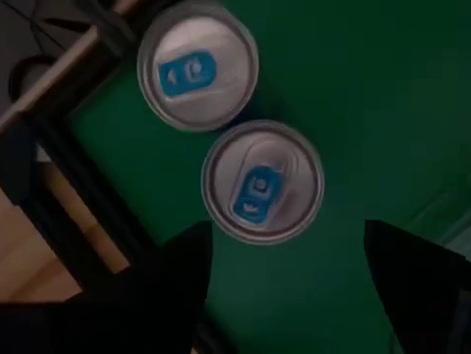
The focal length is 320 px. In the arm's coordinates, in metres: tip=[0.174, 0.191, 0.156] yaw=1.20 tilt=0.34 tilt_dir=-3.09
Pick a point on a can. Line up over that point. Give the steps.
Can: at (261, 170)
Where the gripper would land: (289, 223)
Error right in the image ≈ -0.011 m
Error up in the image ≈ 0.023 m
Image right, in the arm's axes = (cos(yaw), sin(yaw)) = (cos(1.20), sin(1.20)) = (0.362, 0.932)
Image up, in the arm's axes = (-sin(yaw), cos(yaw)) = (-0.932, 0.362)
Move = error right × image right + error up × image up = -0.011 × (0.362, 0.932) + 0.023 × (-0.932, 0.362) = (-0.025, -0.002) m
Target = tip + move = (0.174, 0.191) + (-0.025, -0.002) = (0.149, 0.189) m
Length of the move = √((-0.025)² + (-0.002)²) = 0.025 m
Lined up before the move (within 0.02 m)? 0.025 ≥ 0.02, so no
